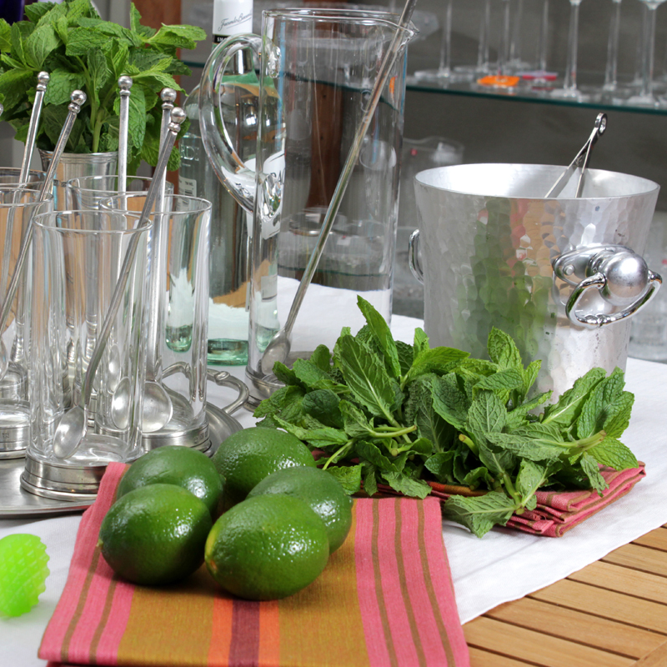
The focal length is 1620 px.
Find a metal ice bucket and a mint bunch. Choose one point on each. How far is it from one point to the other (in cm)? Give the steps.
Metal ice bucket: pixel (534, 264), depth ≈ 103.6 cm
Mint bunch: pixel (448, 420), depth ≈ 95.6 cm
Gap across the image ≈ 11.6 cm
Depth gap = 103.6 - 95.6 = 8.0 cm
Distance = √(gap across the image² + depth gap²) = √(11.6² + 8.0²) = 14.1 cm
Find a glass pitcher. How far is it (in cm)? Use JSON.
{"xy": [310, 168], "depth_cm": 112.1}
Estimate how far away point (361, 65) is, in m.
1.096
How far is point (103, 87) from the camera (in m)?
1.141
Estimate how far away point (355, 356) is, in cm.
98.7
